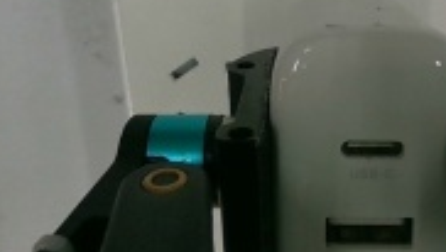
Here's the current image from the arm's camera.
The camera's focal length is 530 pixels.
Query: what's the gap in depth from the white USB charger at <366, 196> to the point at <55, 148>
Result: 95 mm
Query: Is the point at <398, 157> less than 170 mm away from where the picture was taken? (yes/no)
Result: yes
Query: What distance separates the white USB charger at <366, 196> from the point at <251, 91>?
Result: 25 mm
Query: please estimate depth for the point at <258, 172>
Result: 79 mm
Query: depth of the point at <258, 94>
Result: 88 mm
Query: From this vantage point, how far off is the point at <251, 91>?
Result: 90 mm
